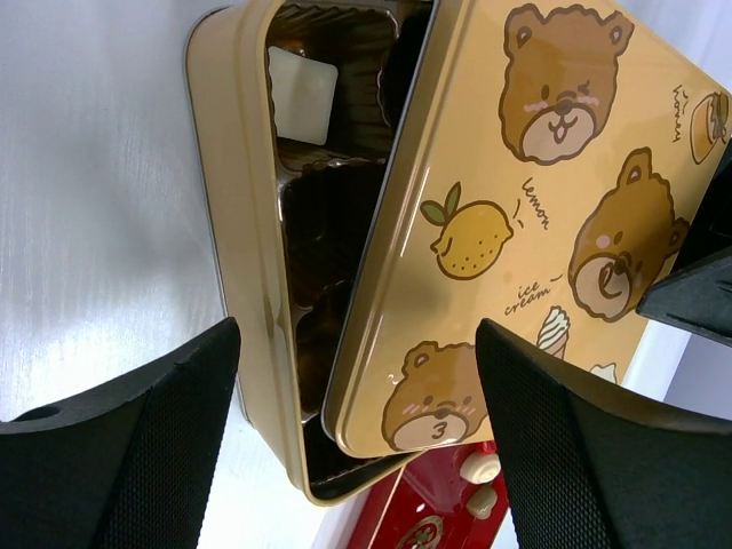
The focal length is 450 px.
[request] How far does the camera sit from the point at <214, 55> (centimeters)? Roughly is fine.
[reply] approx. 13 cm
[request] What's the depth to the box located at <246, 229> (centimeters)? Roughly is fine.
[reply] approx. 14 cm
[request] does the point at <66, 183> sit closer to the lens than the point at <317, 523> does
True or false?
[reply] true
